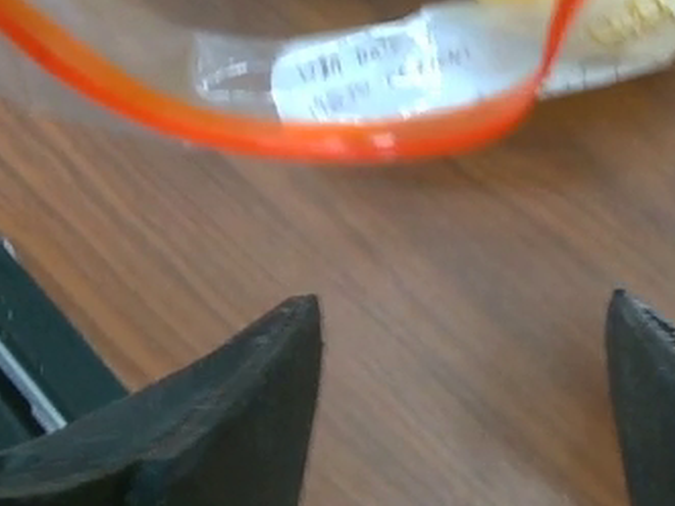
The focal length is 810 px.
Of pixel x=82, y=329 and pixel x=486, y=225, the one nearer the lens is pixel x=486, y=225.
Of pixel x=598, y=125 and pixel x=223, y=396, the one sitting further away is pixel x=598, y=125.
Comparing pixel x=227, y=470 with pixel x=178, y=341, the nearer to the camera is pixel x=227, y=470.
As far as I can tell, pixel x=33, y=145 is 12.6 inches from the camera.
